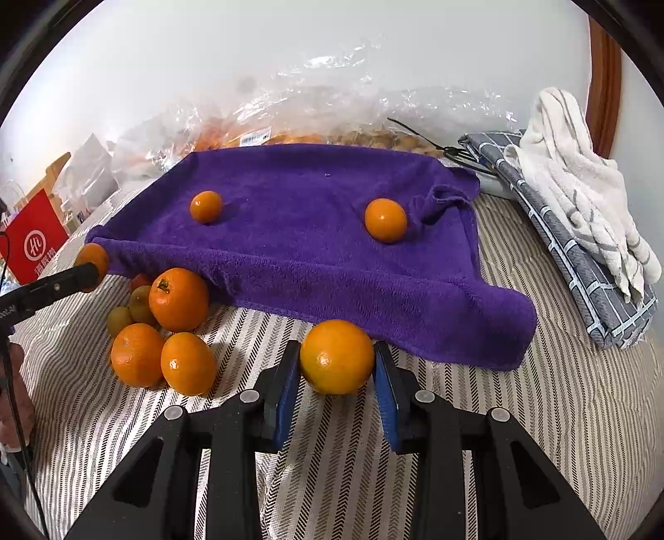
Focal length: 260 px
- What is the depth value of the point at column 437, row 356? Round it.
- 5 in
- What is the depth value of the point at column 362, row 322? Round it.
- 6 in
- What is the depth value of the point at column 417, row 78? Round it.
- 10 in
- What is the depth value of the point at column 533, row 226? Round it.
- 9 in
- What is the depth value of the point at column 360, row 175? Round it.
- 11 in
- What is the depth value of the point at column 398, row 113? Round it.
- 11 in
